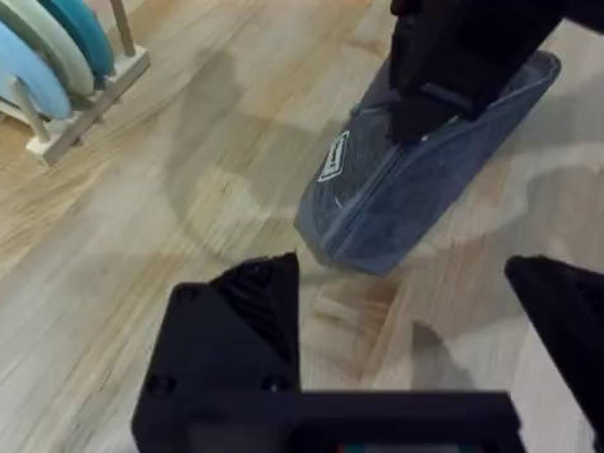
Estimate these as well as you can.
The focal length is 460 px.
How far does the camera sit from the bag at column 405, row 189?

26.9cm.

I want to know how far the table at column 54, row 277 is from the camera.

29.3cm.

How far is the point at column 371, row 404 from me, looking through this camera?

9.2cm.

Give me the range from the camera to the point at column 5, row 35.

25.2cm.

